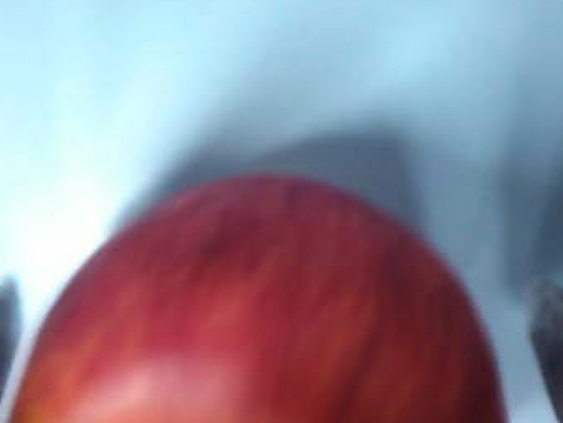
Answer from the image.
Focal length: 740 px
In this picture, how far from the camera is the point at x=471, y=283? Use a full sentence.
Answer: The point at x=471, y=283 sits 143 mm from the camera.
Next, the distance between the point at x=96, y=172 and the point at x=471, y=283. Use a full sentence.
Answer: The straight-line distance between the point at x=96, y=172 and the point at x=471, y=283 is 77 mm.
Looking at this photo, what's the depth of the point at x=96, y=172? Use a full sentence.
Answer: From the lens, the point at x=96, y=172 is about 151 mm away.
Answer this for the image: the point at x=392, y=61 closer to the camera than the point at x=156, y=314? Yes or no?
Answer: No.
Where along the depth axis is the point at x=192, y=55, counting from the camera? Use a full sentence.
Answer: The estimated depth of the point at x=192, y=55 from the camera is 144 mm.
